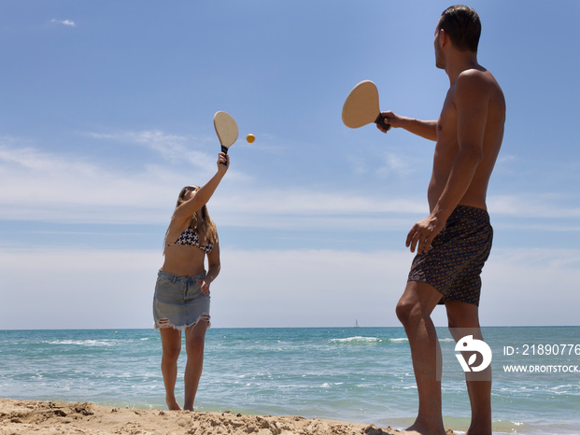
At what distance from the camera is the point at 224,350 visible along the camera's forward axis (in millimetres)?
18431

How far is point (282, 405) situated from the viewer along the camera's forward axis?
6.28 metres

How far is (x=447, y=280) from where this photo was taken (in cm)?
220

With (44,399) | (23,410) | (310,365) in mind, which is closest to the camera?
(23,410)

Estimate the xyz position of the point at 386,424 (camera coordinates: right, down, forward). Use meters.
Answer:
(0.95, 2.05, 5.19)

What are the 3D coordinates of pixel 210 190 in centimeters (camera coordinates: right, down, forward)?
(-56, -19, 373)

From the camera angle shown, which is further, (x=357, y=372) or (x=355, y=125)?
(x=357, y=372)

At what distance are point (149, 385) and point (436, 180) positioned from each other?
684 cm

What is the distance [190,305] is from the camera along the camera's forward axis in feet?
13.0

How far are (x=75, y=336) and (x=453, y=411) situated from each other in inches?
1531

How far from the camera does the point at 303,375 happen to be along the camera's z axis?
9.63 meters

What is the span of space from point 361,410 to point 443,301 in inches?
156

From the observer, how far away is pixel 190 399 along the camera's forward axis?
3.80 m

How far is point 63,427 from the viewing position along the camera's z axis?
3022 millimetres

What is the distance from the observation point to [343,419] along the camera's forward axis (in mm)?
5423

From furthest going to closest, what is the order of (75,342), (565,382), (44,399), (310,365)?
1. (75,342)
2. (310,365)
3. (565,382)
4. (44,399)

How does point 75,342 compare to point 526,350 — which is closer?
point 526,350

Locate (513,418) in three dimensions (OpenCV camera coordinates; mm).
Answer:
(2402, 2166, 5651)

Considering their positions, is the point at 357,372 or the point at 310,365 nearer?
the point at 357,372

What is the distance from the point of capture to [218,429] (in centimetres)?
281

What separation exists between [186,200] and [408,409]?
12.3ft

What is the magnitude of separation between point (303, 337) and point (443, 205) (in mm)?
35624

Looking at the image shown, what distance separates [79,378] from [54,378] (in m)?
0.43
